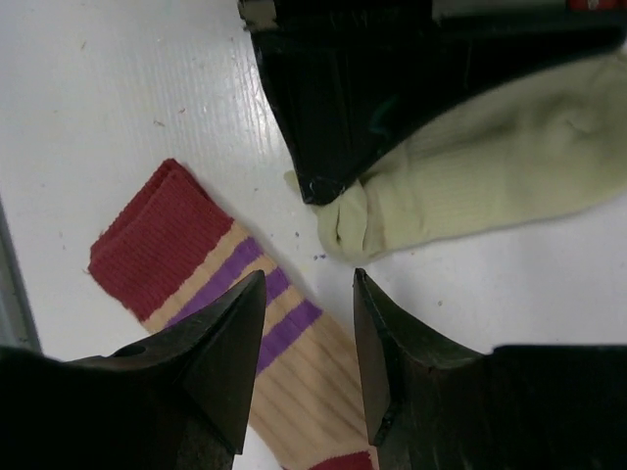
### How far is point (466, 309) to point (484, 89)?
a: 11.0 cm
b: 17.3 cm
a

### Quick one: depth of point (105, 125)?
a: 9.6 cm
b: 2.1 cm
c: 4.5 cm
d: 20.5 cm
d

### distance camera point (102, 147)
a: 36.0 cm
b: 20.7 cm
b

